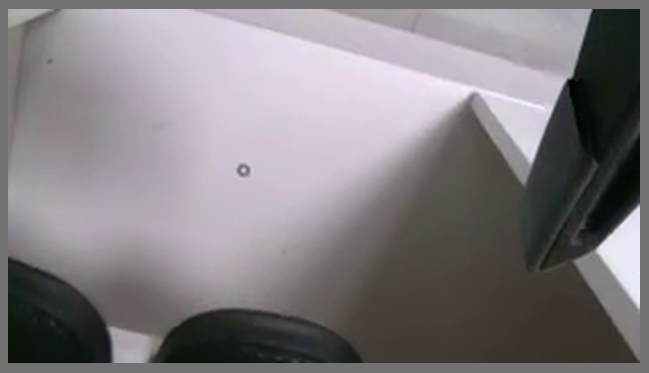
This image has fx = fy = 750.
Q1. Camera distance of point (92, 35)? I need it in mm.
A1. 437

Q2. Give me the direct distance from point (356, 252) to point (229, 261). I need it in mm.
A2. 85

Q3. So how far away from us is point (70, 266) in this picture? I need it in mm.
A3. 489

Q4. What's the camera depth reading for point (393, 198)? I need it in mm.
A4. 479

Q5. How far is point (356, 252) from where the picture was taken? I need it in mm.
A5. 496

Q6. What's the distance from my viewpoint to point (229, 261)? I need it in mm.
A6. 493

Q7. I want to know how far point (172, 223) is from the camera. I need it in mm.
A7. 480

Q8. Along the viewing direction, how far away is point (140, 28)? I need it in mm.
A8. 437

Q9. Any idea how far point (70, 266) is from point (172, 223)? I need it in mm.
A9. 78

